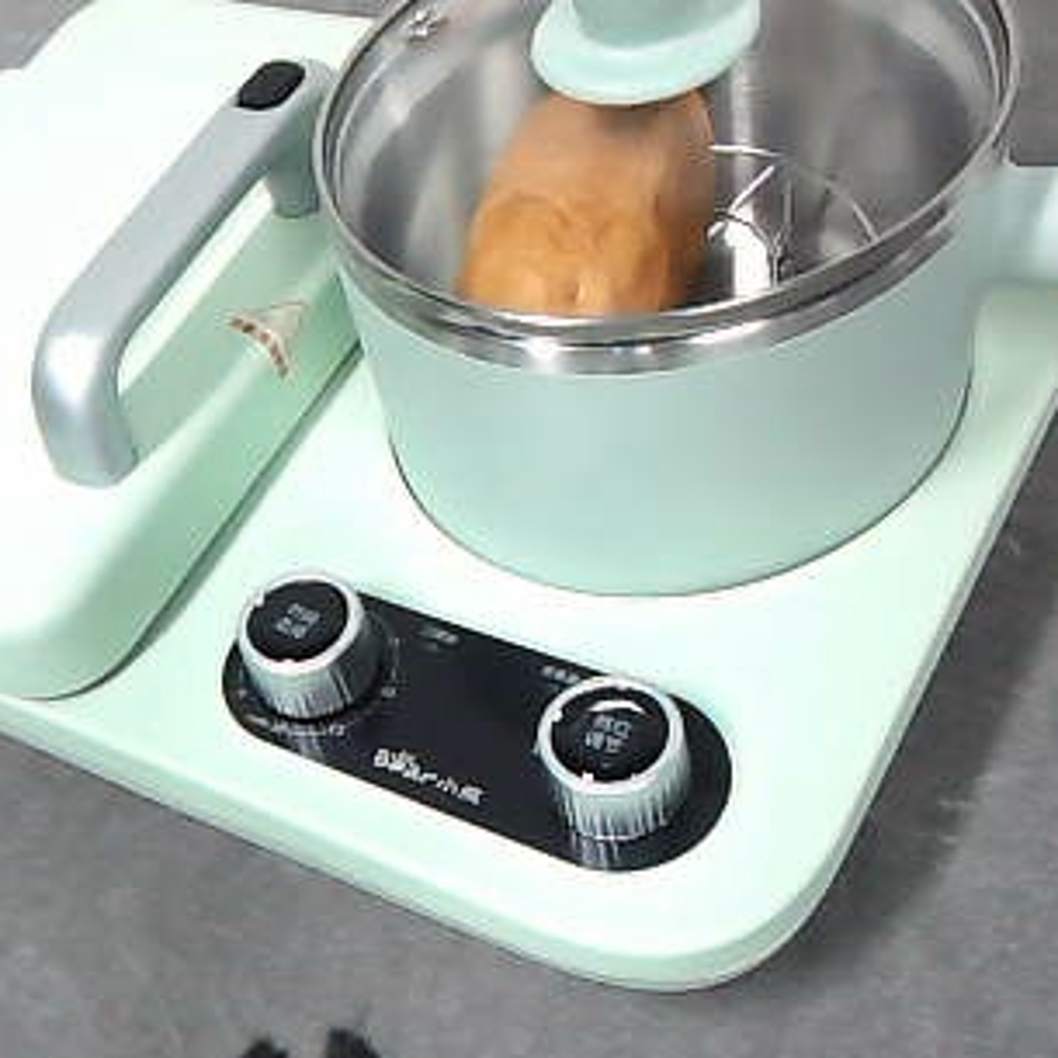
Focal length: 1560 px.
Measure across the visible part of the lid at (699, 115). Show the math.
Physical span: about 15.4 cm
Endpoints: (328, 202), (1014, 43)
Span in the image = sqrt((1014 - 328)^2 + (202 - 43)^2) = 704 px
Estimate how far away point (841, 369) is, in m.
0.338
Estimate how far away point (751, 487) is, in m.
0.361
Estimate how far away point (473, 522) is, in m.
0.401
